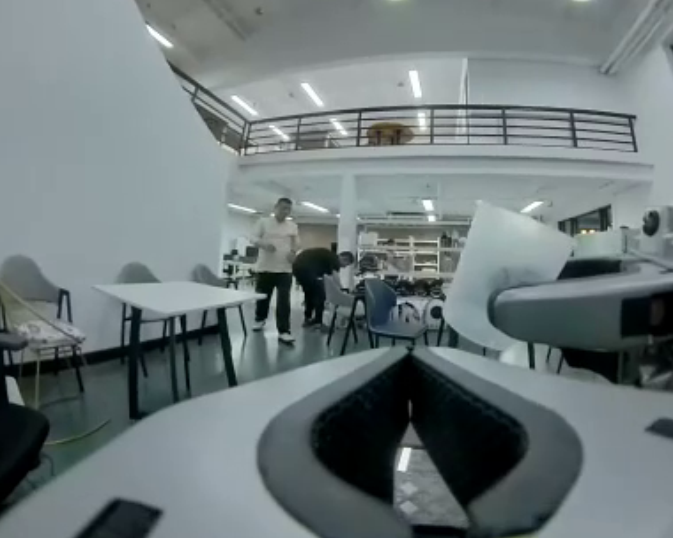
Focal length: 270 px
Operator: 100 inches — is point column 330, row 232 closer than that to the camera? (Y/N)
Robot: N
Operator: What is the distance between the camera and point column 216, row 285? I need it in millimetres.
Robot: 3031 millimetres
